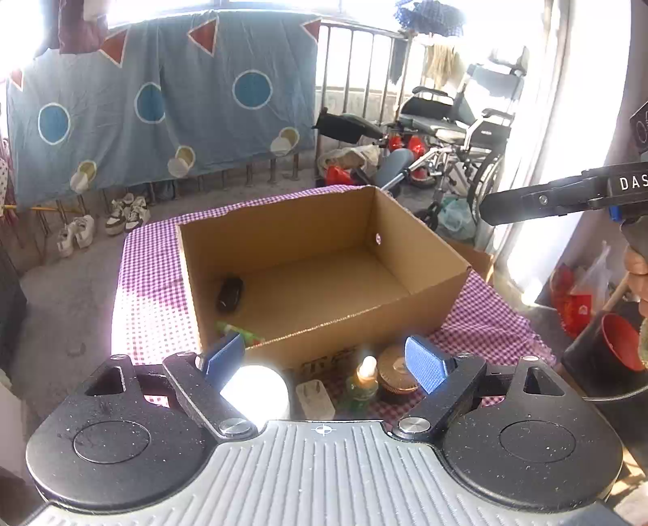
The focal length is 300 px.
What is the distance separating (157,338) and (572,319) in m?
1.32

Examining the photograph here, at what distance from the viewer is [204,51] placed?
1055 mm

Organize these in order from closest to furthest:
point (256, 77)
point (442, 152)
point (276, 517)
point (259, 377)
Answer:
1. point (276, 517)
2. point (259, 377)
3. point (442, 152)
4. point (256, 77)

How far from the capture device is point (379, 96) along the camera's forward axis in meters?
1.66

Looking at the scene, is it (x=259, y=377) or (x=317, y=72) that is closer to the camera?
(x=259, y=377)

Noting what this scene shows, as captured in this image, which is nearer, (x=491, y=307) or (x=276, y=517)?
(x=276, y=517)

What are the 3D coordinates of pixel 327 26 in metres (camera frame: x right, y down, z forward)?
(0.001, -1.265, 1.238)

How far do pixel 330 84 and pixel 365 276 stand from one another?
57.49 inches

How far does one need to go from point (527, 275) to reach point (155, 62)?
1886mm

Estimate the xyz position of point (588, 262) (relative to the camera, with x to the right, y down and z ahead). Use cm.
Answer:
(124.7, -2.0, 104.9)

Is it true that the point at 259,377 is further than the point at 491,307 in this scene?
No

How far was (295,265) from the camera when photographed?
0.46 m

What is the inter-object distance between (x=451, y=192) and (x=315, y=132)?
2.703 ft

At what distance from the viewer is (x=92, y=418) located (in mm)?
49

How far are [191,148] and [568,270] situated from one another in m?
1.84

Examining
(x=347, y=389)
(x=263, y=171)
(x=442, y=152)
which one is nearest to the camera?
(x=347, y=389)

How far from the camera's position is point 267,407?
0.642 ft

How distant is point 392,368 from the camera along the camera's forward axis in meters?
0.29

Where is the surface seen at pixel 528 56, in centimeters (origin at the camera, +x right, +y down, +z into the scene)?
(106.7, -111.5, 104.2)

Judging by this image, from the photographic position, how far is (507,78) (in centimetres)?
116.3

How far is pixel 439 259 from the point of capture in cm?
36.2

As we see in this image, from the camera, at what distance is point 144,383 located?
78 mm

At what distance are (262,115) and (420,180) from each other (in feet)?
3.36
